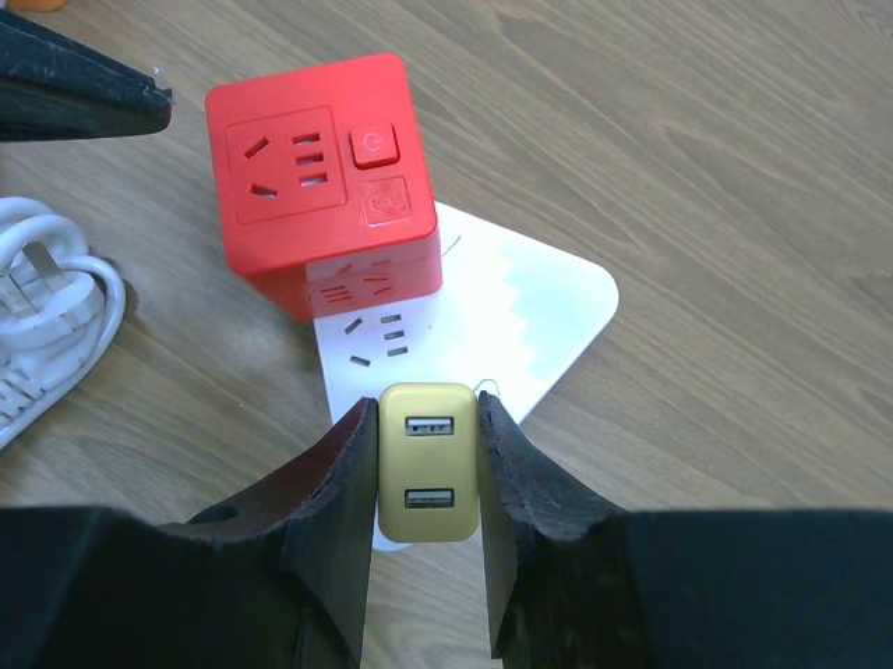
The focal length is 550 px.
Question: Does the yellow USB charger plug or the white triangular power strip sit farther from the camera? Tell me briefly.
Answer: The white triangular power strip, it's more distant.

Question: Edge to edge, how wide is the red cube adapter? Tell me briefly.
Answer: Looks like 5.8cm.

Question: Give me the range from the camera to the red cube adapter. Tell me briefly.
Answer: It's about 15.4cm away.

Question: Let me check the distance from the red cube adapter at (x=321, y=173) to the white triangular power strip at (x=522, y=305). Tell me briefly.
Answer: I get 9.1cm.

